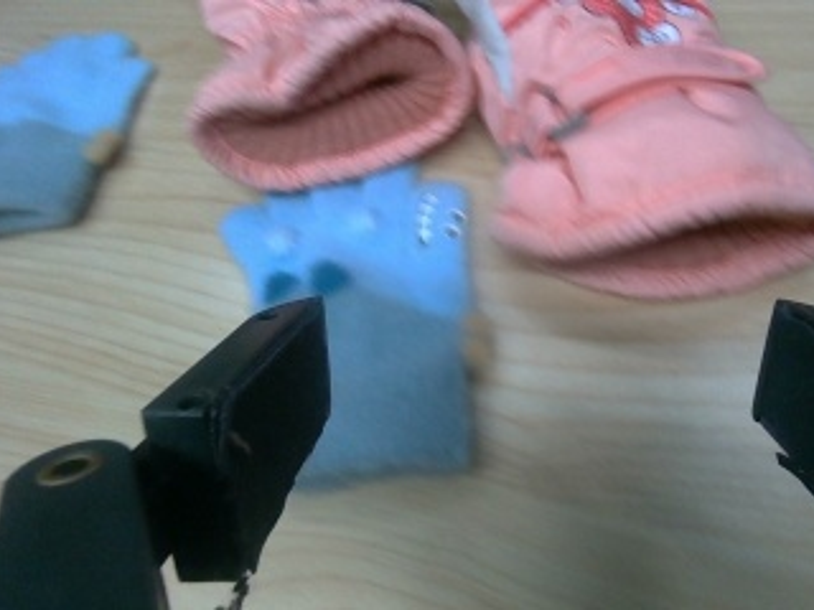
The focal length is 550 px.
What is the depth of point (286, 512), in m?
0.15
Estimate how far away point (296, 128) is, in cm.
19.3
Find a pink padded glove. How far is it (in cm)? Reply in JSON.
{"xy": [337, 95], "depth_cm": 19.1}
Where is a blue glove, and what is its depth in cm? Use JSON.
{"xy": [59, 97], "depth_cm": 24.8}
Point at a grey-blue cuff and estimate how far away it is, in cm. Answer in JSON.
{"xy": [29, 174], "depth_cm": 21.6}
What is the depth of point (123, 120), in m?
0.24
